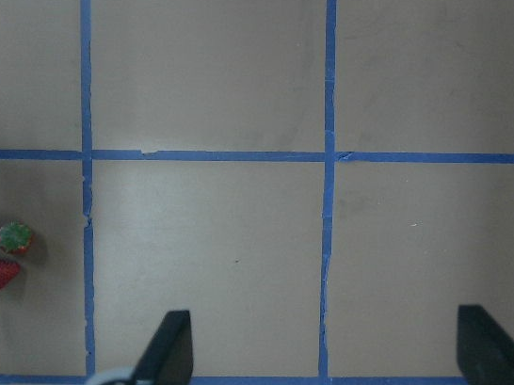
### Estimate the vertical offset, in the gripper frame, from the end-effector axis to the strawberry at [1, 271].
Down by 3.1 in

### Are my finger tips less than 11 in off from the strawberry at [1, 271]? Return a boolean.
False

